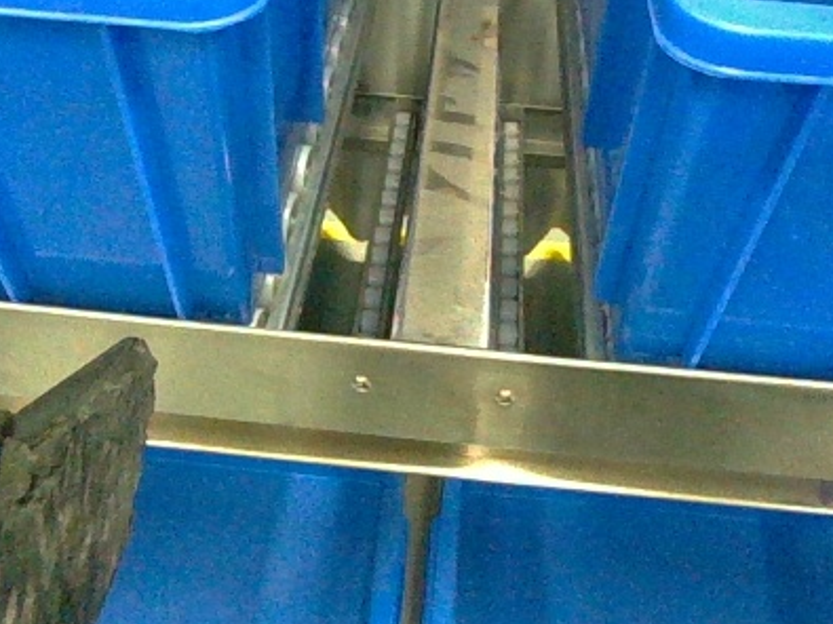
In the direction the gripper is pointing, how far off is the bin at (770, 127)? (in millimeters) Just the number.
Answer: 133
how much left or right till im lined up with the bin at (770, 127)
(in millimeters) Just the number. Use signs: + is right.
Answer: 89
